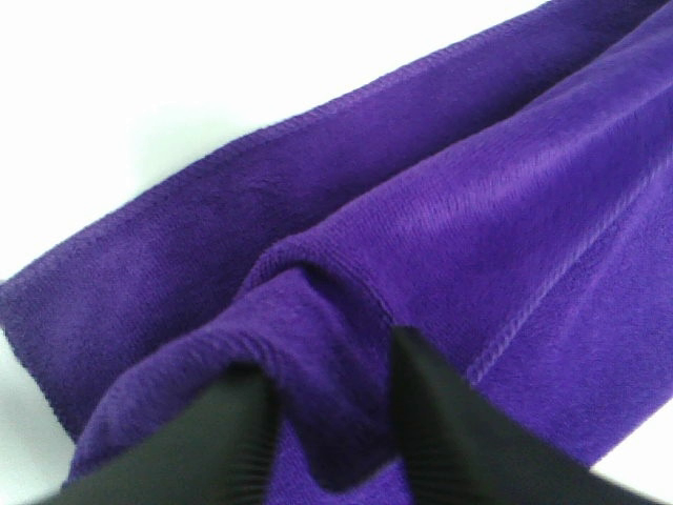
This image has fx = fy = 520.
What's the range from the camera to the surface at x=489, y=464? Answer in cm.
6.8 centimetres
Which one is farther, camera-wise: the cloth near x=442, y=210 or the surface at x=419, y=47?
the surface at x=419, y=47
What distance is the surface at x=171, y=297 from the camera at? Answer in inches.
6.5 inches
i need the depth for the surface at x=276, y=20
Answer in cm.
19.1 centimetres
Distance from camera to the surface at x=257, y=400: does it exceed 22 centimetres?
no
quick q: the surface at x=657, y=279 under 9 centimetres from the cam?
no
